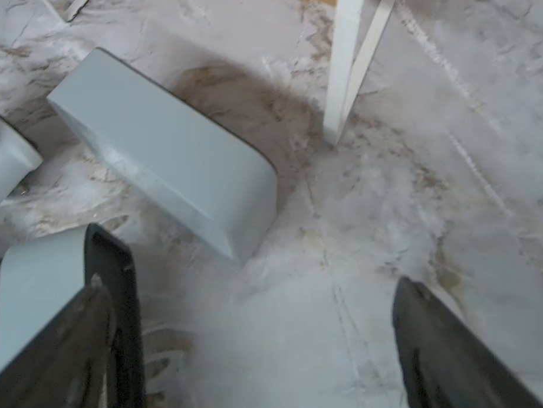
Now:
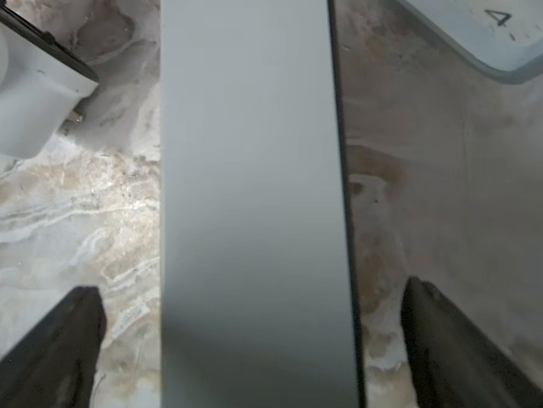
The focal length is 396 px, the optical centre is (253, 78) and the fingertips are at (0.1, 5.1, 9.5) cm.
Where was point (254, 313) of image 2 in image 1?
out of view
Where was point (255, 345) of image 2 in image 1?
out of view
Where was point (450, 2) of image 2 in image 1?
[203, 224]
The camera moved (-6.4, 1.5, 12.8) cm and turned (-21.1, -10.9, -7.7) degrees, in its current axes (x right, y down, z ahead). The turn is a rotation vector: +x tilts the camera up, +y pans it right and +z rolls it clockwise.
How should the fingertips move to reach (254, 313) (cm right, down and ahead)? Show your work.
Match in image 1: out of view, so can't triangulate
Depth by eye ≈ 7.7 cm
Right of the camera ≈ 0.0 cm
Down from the camera ≈ 4.3 cm
Offset = (right, down, depth) − fingertips = (0.0, 4.3, 7.7) − (0.1, 5.1, 9.5) = (-0.1, -0.8, -1.8) cm
Between the fingers? maybe
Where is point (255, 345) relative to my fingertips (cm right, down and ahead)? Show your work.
Match in image 1: out of view, so can't triangulate
Depth by eye ≈ 7.6 cm
Right of the camera ≈ 0.0 cm
Down from the camera ≈ 4.8 cm
Offset = (right, down, depth) − fingertips = (0.0, 4.8, 7.6) − (0.1, 5.1, 9.5) = (-0.1, -0.3, -1.9) cm
Between the fingers? maybe
